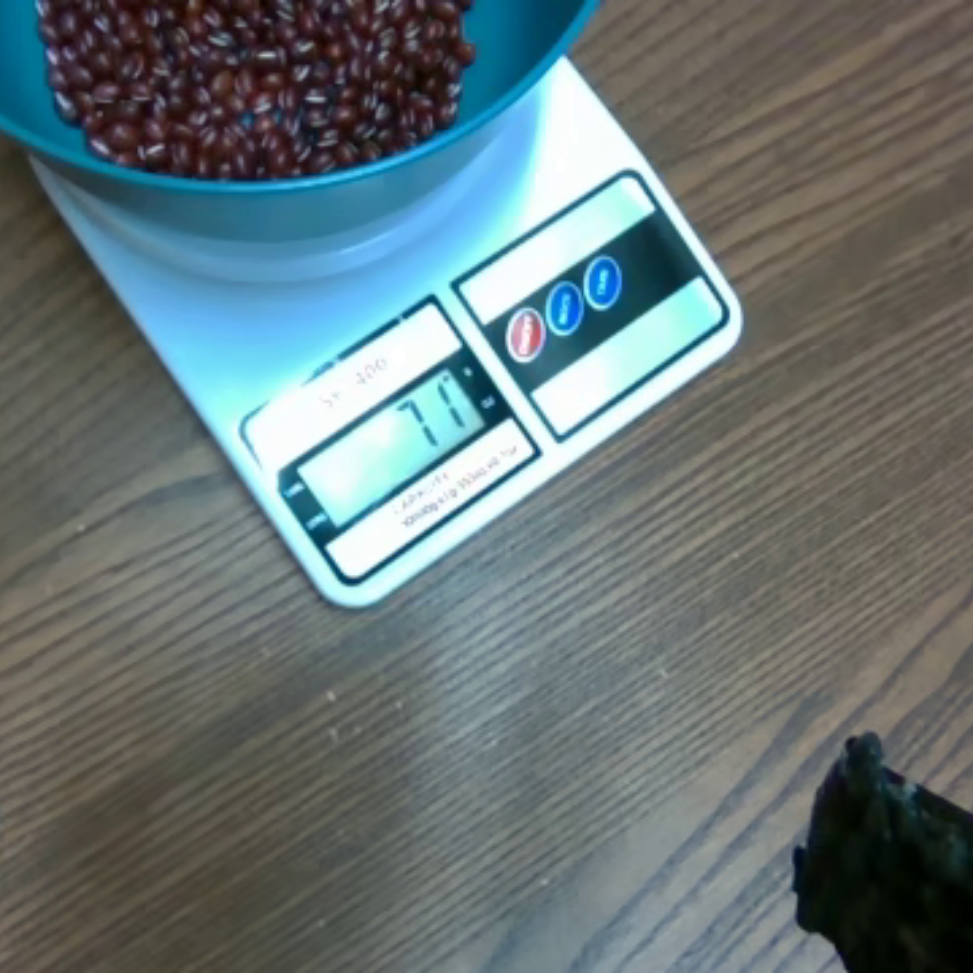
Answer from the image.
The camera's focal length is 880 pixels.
Can you tell whether the display is broader than 1 centimeter?
yes
What's the distance to the scale from the camera position? Give it in centimetres. Round it.
The depth is 25 centimeters.
How far apart are the display at 425,420 and the scale at 414,355 in real space, point to point? Give it in centimetres. Round it.
2 centimeters or so.
Give me the longest visible dimension of the display. Give it in centimetres. Round it.
Maybe 5 centimeters.
